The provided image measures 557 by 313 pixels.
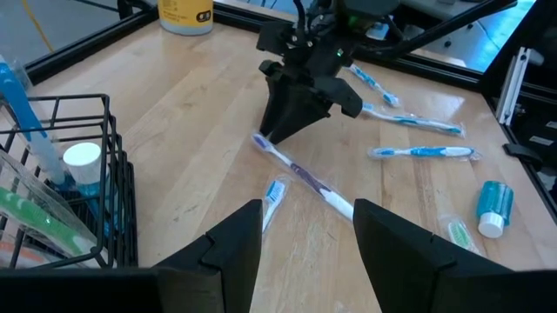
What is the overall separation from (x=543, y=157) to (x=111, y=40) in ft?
3.126

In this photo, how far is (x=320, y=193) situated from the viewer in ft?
1.090

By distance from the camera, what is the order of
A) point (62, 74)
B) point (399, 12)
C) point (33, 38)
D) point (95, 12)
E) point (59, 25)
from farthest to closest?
point (95, 12), point (59, 25), point (33, 38), point (399, 12), point (62, 74)

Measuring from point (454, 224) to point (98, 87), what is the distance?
0.504 metres

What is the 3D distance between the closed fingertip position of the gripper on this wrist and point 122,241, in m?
0.175

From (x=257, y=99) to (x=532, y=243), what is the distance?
40.6 centimetres

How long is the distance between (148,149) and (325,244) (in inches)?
9.15

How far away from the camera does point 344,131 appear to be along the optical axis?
42.7 cm

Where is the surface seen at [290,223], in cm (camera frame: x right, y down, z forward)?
(1.0, 6.7, 29.8)

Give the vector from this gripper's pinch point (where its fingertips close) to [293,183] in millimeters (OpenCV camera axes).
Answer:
(5, 9, 228)

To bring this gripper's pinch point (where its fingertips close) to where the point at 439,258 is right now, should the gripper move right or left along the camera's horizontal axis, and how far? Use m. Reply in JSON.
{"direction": "right", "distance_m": 0.025}

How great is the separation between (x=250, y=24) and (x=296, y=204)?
48.2cm

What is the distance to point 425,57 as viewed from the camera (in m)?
0.654

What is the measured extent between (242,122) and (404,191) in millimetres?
236

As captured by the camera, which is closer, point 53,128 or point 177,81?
point 53,128

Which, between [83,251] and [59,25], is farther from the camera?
[59,25]

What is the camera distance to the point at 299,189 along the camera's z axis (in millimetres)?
332

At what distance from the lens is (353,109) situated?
311 mm

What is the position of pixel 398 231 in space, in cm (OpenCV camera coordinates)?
(3.2, 2.0, 7.6)

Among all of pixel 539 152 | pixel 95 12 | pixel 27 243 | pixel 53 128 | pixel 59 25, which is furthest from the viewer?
pixel 95 12

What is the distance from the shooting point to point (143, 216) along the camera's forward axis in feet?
0.905

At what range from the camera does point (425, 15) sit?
81.2 centimetres

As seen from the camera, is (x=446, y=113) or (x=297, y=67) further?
(x=446, y=113)

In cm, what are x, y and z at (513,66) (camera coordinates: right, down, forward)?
(44.9, -18.0, 53.9)

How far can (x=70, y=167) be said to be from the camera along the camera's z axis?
186mm

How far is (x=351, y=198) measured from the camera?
1.101ft

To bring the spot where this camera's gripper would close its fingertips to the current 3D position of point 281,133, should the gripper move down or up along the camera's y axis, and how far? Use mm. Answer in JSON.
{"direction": "up", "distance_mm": 52}
